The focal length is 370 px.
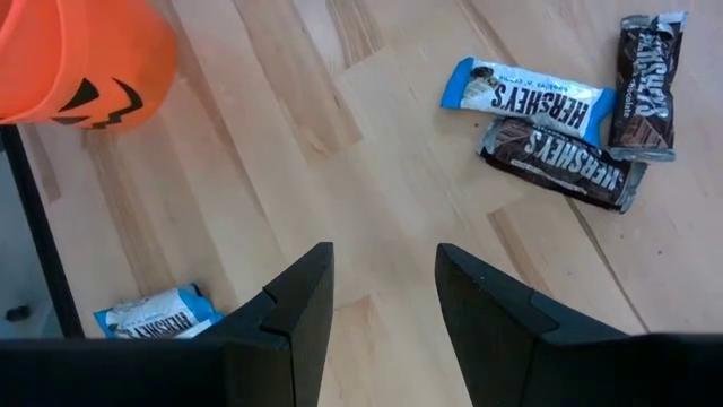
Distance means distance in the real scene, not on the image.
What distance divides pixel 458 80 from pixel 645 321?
0.170m

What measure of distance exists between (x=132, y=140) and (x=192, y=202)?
0.079 m

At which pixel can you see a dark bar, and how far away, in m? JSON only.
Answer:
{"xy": [562, 164], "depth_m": 0.201}

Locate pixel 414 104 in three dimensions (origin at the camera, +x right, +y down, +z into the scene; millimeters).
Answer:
(35, -63, 238)

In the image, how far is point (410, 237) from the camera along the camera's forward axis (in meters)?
0.233

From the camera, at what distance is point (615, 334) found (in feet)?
0.200

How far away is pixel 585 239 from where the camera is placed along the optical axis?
0.680ft

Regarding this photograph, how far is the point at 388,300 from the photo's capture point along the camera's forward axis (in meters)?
0.234

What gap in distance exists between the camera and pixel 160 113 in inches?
11.40

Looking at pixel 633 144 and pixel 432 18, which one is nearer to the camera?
pixel 633 144

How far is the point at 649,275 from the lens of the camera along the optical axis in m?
0.198

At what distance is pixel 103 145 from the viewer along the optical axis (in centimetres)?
30.3

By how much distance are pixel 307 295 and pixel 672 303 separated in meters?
0.218

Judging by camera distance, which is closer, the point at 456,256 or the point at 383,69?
the point at 456,256

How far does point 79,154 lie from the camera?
0.308 meters

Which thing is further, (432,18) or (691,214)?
(432,18)

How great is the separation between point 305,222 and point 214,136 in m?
0.099

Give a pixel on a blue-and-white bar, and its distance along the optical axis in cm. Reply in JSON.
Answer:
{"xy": [530, 95], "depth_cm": 20.6}

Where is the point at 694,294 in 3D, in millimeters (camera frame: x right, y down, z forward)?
(177, 49, 192)
